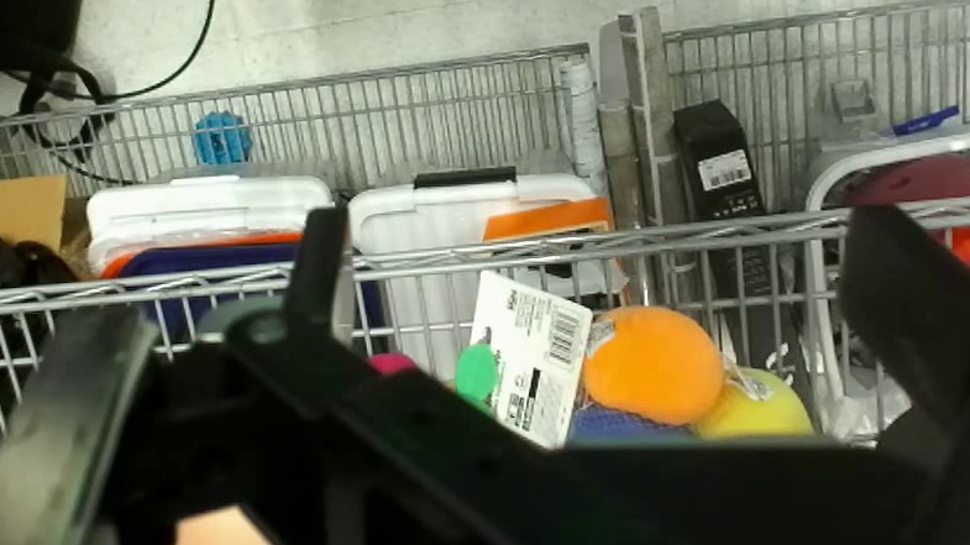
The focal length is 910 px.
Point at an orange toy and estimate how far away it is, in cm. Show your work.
Position in the image: (653, 365)
Opposite edges: (591, 348), (723, 381)
Apparent span = sqrt((723 - 591)^2 + (381 - 348)^2) = 136 px
Real span ≈ 7.8 cm
Distance from the camera = focal length * real span / apparent span = 910 * 7.8 / 136 = 52.2 cm
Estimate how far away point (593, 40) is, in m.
1.124
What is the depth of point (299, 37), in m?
1.297
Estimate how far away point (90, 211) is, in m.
1.069
